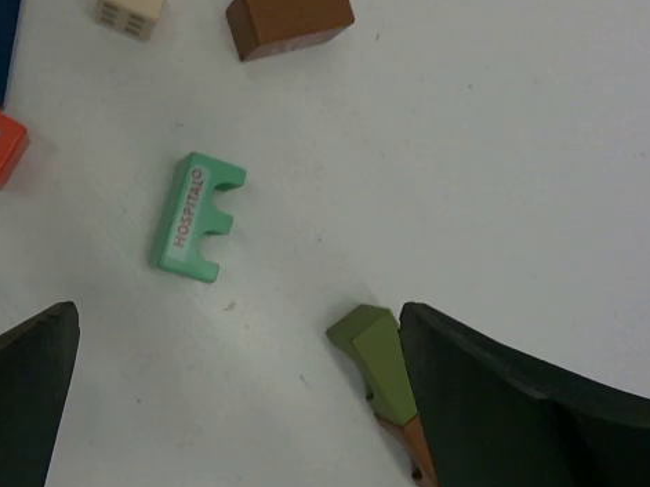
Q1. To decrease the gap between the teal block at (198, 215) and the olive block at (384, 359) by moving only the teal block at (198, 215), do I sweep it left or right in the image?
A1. right

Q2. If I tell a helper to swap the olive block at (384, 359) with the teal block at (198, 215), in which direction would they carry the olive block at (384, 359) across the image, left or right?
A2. left

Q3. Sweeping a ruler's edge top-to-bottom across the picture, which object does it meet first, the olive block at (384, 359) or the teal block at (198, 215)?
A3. the teal block

